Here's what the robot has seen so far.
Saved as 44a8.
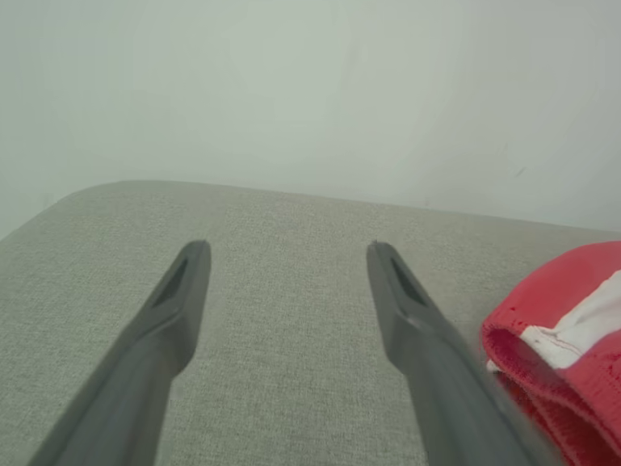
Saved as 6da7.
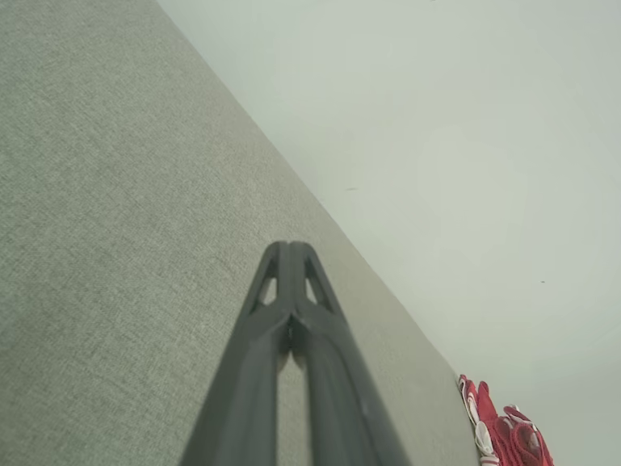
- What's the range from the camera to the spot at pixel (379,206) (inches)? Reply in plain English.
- The camera is separated from the spot at pixel (379,206) by 28.3 in.
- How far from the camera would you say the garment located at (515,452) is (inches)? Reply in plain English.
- The distance between the camera and the garment located at (515,452) comes out to 21.9 in.
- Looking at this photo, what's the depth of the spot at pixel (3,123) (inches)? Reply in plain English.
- Along the camera's viewing axis, the spot at pixel (3,123) is 6.5 in out.
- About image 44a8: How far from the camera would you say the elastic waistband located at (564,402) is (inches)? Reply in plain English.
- The distance between the camera and the elastic waistband located at (564,402) comes out to 7.3 in.
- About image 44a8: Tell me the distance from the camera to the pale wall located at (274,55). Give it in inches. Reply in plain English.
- Looking through the camera, the pale wall located at (274,55) is about 21.5 in away.
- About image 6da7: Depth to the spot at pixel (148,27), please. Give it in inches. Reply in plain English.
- The scene depth at the spot at pixel (148,27) is 13.2 in.
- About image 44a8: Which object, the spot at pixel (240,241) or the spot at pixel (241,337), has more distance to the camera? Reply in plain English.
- From the camera's viewpoint, the farther of the spot at pixel (240,241) and the spot at pixel (241,337) is the spot at pixel (240,241).
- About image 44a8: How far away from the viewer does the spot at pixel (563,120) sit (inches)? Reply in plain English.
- The distance from the camera to the spot at pixel (563,120) is 22.4 in.
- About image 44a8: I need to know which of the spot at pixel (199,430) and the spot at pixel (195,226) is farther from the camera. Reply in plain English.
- Depth comparison of the spot at pixel (199,430) and the spot at pixel (195,226): the farther is the spot at pixel (195,226).
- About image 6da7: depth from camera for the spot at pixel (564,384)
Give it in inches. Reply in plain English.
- The spot at pixel (564,384) sits 38.8 in from the camera.
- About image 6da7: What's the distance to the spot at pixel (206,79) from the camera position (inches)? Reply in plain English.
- The spot at pixel (206,79) has a depth from the camera of 15.0 in.
